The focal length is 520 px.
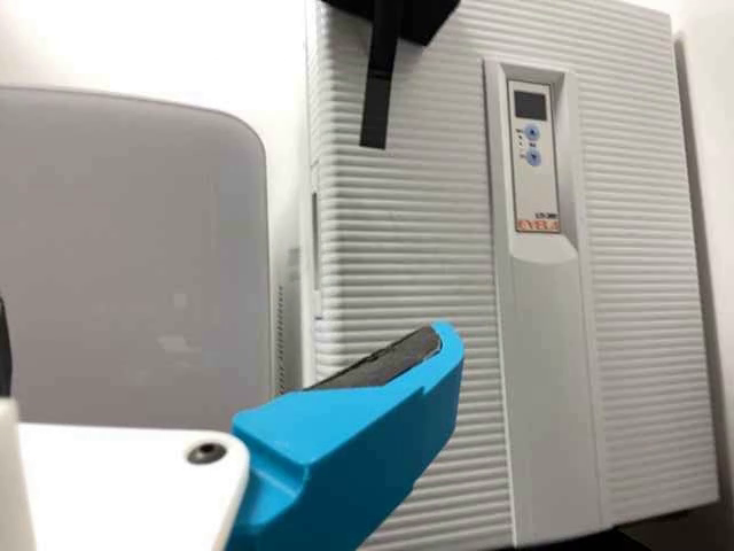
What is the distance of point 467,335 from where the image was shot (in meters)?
0.31
